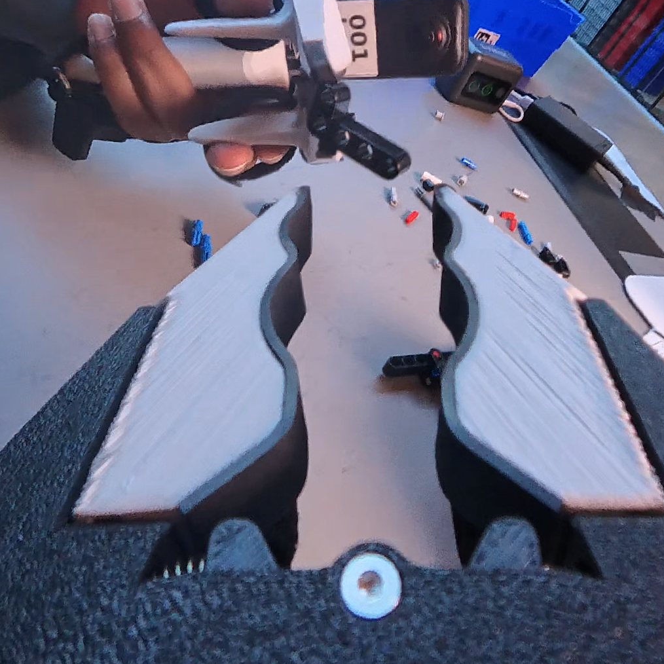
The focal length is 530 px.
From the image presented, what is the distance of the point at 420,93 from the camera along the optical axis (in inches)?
20.10

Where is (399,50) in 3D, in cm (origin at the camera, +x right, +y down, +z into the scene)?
(3.7, -15.3, 26.3)

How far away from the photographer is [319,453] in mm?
234

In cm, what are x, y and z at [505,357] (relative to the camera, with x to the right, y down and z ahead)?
(2.8, 0.3, 8.3)

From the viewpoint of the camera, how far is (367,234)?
1.098 ft

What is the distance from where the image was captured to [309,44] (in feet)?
0.454

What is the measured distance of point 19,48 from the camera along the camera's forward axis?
11.60 inches

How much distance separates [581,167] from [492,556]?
0.610 m

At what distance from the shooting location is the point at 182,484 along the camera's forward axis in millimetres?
71

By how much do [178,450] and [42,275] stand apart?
0.191m

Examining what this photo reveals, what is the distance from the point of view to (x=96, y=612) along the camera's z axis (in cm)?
5.7

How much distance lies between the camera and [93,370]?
8.6 cm

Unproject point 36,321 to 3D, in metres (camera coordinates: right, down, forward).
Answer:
(-0.114, -0.007, 0.220)

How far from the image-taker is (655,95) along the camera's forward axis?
4100mm
